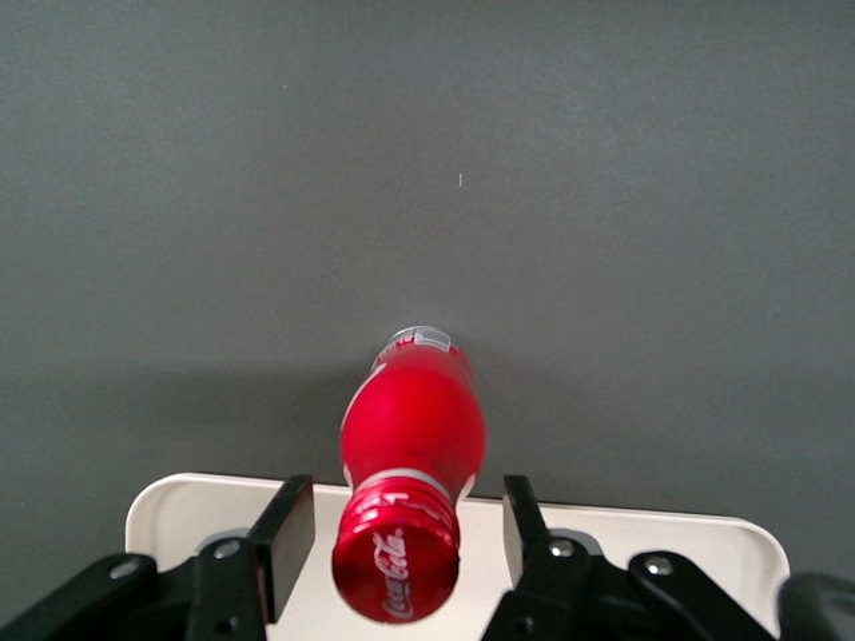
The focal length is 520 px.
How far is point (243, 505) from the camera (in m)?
0.288
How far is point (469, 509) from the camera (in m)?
0.290
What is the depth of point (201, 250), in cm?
27.1
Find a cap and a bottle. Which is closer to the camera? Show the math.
Cap: pixel (396, 561), depth ≈ 10.4 cm
Bottle: pixel (414, 434), depth ≈ 14.7 cm
Compare the depths: 10.4 < 14.7
Closer to the camera: cap
